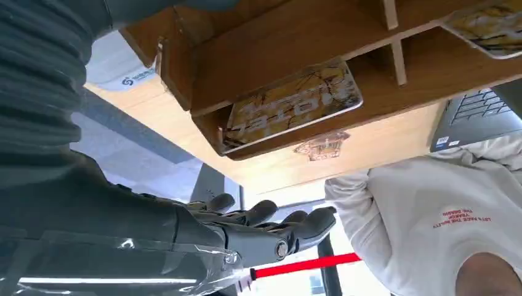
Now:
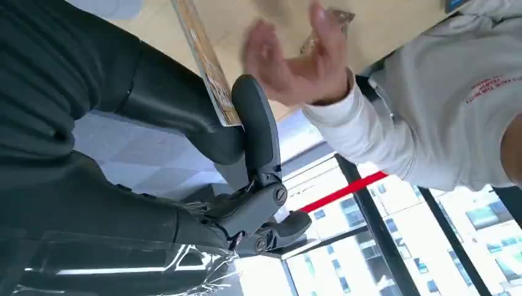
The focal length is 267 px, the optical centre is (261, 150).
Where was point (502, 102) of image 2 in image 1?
[467, 236]
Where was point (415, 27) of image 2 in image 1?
[401, 154]
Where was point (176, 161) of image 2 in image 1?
[155, 182]
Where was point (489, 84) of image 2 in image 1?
[458, 216]
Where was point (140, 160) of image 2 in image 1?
[120, 171]
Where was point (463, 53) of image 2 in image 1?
[442, 178]
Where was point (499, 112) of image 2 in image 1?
[463, 245]
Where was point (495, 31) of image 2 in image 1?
[474, 166]
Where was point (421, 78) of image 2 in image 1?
[402, 188]
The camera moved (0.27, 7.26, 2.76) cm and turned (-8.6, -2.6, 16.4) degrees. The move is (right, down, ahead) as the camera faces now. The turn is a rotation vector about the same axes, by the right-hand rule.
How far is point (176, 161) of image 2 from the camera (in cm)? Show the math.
In image 1: (155, 182)
Lens distortion: small
Corrected for the turn = (155, 182) rotated by (8.6, 2.6, -16.4) degrees = (177, 168)
Parallax in y = 168 - 161 = 7 px, too small to triangulate
Estimated depth ≈ 256.1 cm
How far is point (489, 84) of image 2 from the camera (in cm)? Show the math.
In image 1: (458, 216)
Lens distortion: small
Corrected for the turn = (458, 216) rotated by (8.6, 2.6, -16.4) degrees = (480, 116)
Parallax in y = 116 - 84 = 32 px
Pixels from centre = 116 - 150 = -34 px
Depth = (focal length × move down - pixels from centre × move ahead) / parallax = (267 × 7.26 - (-34) × 2.76) / 32 = (1938.42 - (-93.84)) / 32 = 2032.26 / 32 = 63.5 cm
